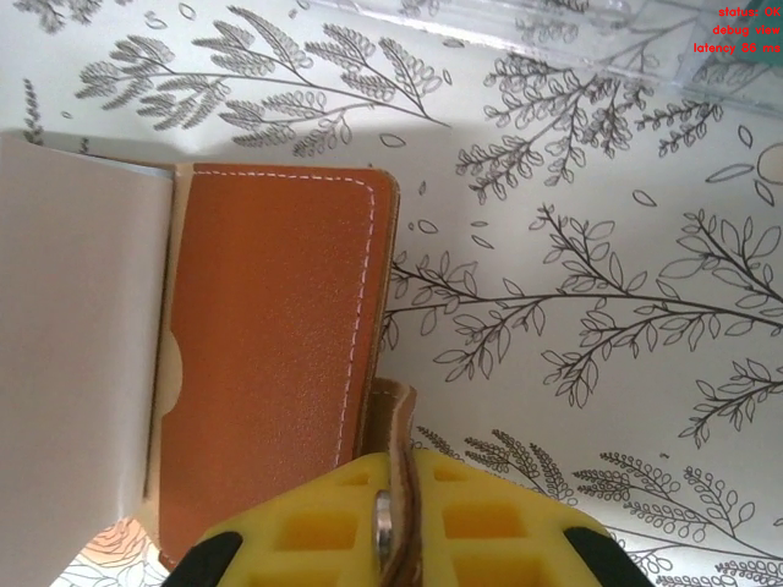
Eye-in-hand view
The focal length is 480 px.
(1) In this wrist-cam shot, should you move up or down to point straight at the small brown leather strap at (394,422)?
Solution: The answer is up.
